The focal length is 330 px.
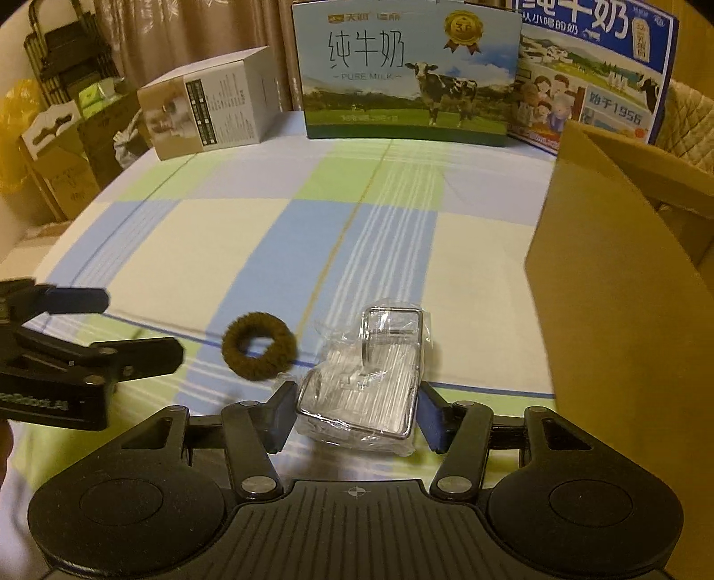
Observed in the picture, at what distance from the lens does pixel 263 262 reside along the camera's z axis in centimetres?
26.5

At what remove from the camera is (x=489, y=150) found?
37.8 cm

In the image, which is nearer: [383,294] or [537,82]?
[383,294]

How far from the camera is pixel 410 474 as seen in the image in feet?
0.521

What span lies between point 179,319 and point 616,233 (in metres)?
0.280

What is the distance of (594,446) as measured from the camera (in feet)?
0.201

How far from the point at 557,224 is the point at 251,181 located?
0.314m

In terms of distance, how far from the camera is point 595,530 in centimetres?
3.7

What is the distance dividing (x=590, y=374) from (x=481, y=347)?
7.9 centimetres

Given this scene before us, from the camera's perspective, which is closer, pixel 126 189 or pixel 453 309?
pixel 453 309

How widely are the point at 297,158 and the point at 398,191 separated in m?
0.146

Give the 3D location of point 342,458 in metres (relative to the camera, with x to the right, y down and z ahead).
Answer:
(-0.007, 0.079, 0.166)

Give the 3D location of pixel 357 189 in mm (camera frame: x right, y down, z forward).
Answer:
(2, -121, 323)

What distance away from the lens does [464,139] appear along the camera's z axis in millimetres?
386

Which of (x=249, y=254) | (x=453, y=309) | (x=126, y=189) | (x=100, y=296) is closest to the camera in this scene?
(x=100, y=296)

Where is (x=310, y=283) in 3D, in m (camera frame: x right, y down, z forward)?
(-0.033, -0.020, 0.247)

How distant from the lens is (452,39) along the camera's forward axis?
0.281m

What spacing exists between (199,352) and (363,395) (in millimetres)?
136

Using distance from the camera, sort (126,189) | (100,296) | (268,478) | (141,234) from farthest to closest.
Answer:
(126,189)
(141,234)
(100,296)
(268,478)

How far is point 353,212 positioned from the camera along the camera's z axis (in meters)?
0.300

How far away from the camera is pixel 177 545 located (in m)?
0.038

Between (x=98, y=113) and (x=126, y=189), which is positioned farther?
(x=98, y=113)

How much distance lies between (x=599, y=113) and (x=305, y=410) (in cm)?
46.7
